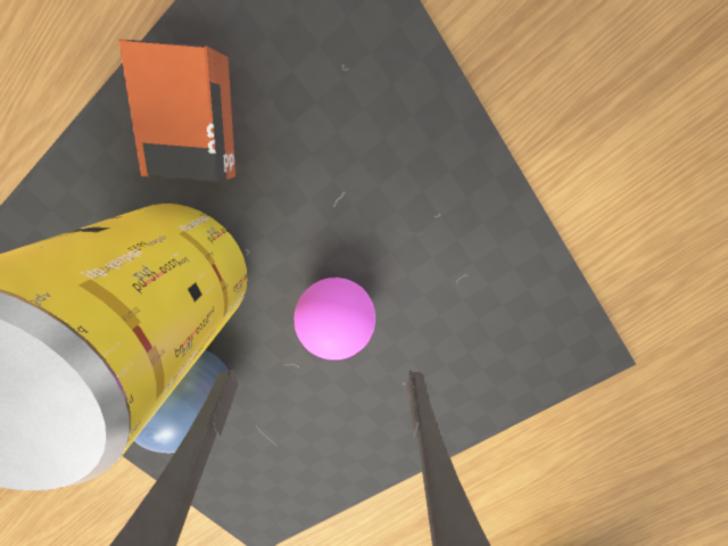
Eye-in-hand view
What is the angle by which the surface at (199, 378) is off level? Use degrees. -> 75°
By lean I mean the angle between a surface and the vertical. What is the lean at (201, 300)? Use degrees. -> 0°
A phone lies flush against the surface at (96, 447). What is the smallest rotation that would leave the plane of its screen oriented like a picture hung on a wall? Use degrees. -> 90°
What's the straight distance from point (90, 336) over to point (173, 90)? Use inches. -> 4 in
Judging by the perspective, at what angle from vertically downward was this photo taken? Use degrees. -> 22°
